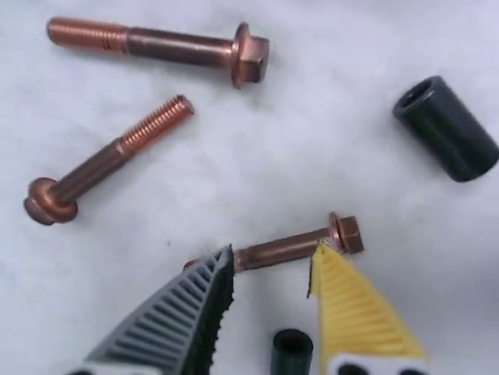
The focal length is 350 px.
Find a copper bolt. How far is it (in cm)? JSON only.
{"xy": [51, 201], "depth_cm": 13.5}
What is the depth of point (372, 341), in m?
0.081
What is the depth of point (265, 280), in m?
0.153
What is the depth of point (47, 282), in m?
0.160
